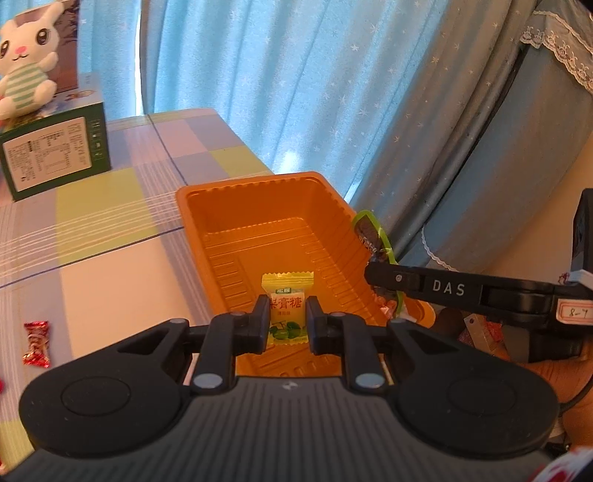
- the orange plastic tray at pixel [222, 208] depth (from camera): 0.353 m.
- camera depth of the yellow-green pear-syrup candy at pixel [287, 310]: 0.142 m.
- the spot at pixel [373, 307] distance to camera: 0.330 m.
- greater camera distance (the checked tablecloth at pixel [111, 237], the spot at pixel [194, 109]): The spot at pixel [194, 109].
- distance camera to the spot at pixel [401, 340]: 0.079 m.
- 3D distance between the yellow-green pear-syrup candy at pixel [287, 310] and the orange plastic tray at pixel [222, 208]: 0.239 m.
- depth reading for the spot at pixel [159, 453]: 0.035 m.
